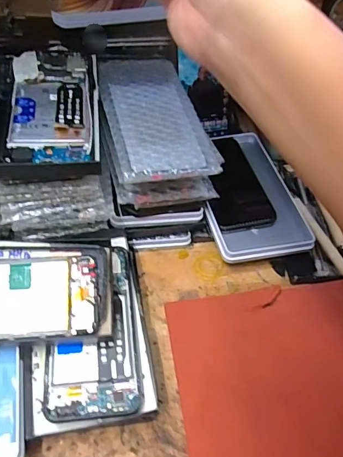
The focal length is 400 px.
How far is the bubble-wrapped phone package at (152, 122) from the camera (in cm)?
40.8
